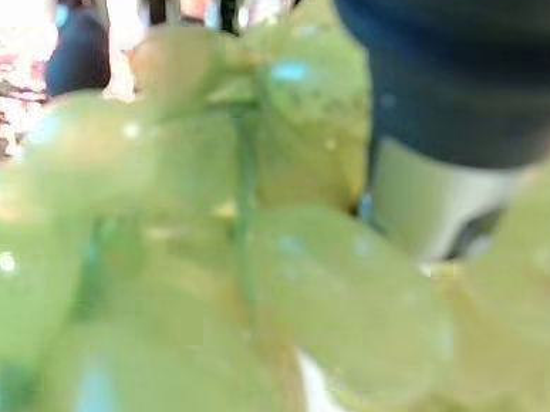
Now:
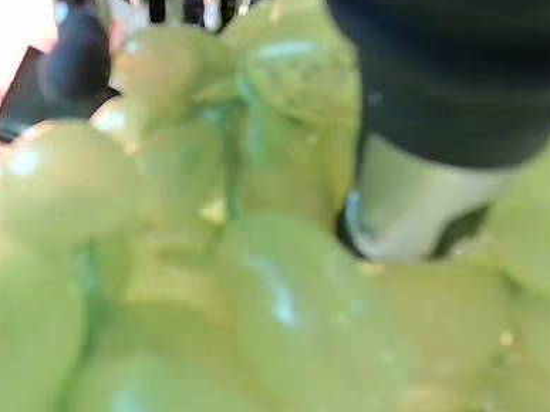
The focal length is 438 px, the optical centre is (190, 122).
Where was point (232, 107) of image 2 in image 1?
moved
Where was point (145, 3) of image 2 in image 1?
on the gripper
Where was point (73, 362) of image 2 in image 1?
moved
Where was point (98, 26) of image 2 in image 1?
on the gripper
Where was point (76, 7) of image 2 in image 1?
on the gripper
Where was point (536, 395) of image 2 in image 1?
out of view
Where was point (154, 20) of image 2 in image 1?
on the gripper
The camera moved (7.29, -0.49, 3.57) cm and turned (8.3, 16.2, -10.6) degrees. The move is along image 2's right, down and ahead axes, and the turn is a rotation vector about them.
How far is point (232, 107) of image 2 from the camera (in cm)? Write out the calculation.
Match in image 1: it moved, so can't triangulate
Estimated depth ≈ 9.8 cm
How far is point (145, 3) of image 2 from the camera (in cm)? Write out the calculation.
Match in image 1: it moves with the camera, so can't triangulate
Estimated depth ≈ 13.5 cm
